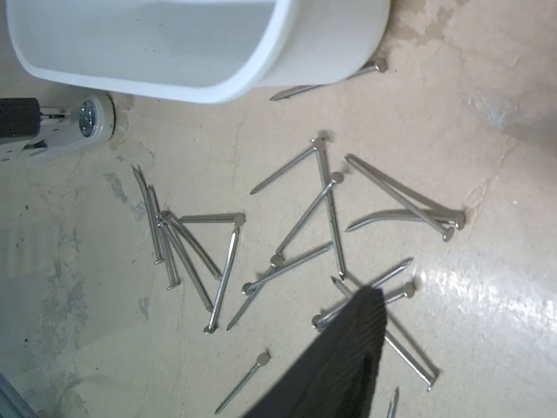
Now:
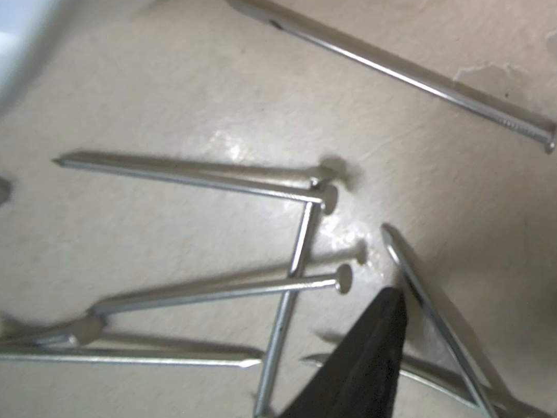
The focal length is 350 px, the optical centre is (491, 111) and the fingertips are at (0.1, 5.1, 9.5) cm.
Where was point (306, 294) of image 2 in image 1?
[333, 189]
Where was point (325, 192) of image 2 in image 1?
[320, 145]
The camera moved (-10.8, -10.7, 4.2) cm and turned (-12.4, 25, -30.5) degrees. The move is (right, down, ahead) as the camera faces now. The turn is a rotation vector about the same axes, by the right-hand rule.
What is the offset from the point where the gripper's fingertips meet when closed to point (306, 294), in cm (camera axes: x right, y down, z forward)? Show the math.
In image 1: (333, 189)
Lens distortion: small
Without the rotation = (333, 189) rotated by (12.4, -25, 30.5) degrees = (85, -49)
Disparity in y = -49 - 294 = -343 px
Pixels from centre = -49 - 111 = -160 px
Depth = (focal length × move down - pixels from centre × move ahead) / disparity = (350 × (-10.7) - (-160) × 4.2) / (-343) = (-3745 - (-672)) / (-343) = -3073 / (-343) = 9.0 cm
Right of the camera ≈ -4.7 cm
Down from the camera ≈ 4.4 cm
From the fingertips = (right, down, depth) - fingertips = (-4.7, 4.4, 9.0) - (0.1, 5.1, 9.5) = (-4.8, -0.7, -0.5) cm
Between the fingers? maybe
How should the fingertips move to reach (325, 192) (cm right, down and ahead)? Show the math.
In image 1: (320, 145)
Lens distortion: small
Without the rotation = (320, 145) rotated by (12.4, -25, 30.5) degrees = (88, -120)
Disparity in y = -120 - 192 = -312 px
Pixels from centre = -120 - 111 = -231 px
Depth = (focal length × move down - pixels from centre × move ahead) / disparity = (350 × (-10.7) - (-231) × 4.2) / (-312) = (-3745 - (-970.2)) / (-312) = -2774.8 / (-312) = 8.9 cm
Right of the camera ≈ -4.2 cm
Down from the camera ≈ 1.9 cm
From the fingertips = (right, down, depth) - fingertips = (-4.2, 1.9, 8.9) - (0.1, 5.1, 9.5) = (-4.3, -3.2, -0.6) cm
Between the fingers? no
